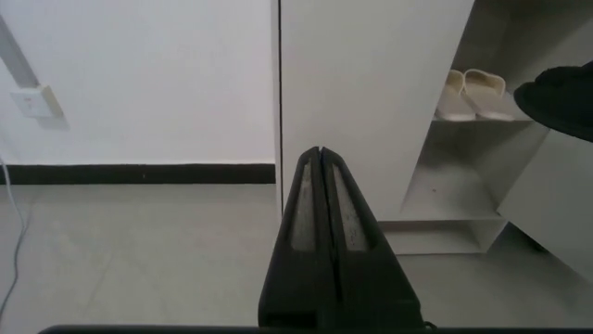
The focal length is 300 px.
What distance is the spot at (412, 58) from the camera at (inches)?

Looking through the camera, the spot at (412, 58) is about 13.6 inches away.

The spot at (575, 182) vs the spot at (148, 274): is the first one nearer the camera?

yes

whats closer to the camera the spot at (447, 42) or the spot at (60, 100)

Of the spot at (447, 42) and the spot at (60, 100), nearest the camera position is the spot at (447, 42).

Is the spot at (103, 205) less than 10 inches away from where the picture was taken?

no

